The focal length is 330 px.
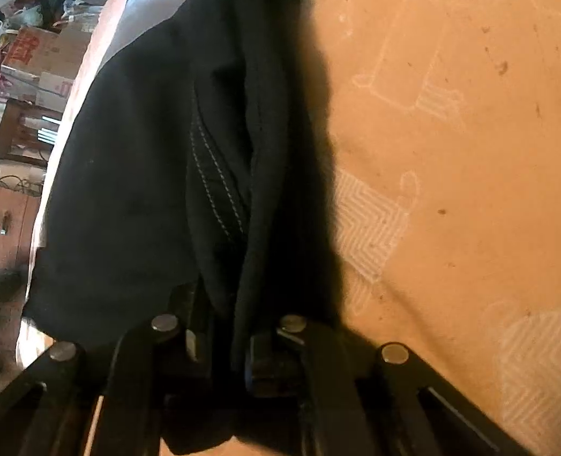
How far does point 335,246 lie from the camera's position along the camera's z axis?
9.6cm

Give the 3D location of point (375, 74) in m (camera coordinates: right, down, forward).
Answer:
(0.029, -0.043, 0.085)

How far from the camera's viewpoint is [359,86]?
89 millimetres

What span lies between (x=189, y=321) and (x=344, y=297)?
0.144 feet

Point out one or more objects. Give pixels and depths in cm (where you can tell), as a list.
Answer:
- bed cover [479, 54]: 5.9 cm
- garment [184, 140]

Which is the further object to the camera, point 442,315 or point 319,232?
point 319,232

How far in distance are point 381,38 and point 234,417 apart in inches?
5.09

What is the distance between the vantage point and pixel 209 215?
0.361 feet

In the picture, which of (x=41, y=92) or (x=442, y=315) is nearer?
(x=442, y=315)

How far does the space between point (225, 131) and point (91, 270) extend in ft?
0.400

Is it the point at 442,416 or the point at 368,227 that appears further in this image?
the point at 368,227

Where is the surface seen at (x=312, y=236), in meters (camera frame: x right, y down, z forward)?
(0.010, 0.003, 0.104)

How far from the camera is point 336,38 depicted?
97 mm

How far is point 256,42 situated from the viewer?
10.7 cm

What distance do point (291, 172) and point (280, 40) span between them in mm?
53

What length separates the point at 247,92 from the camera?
10.9 cm

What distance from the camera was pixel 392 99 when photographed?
8.0cm

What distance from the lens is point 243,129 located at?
0.112m
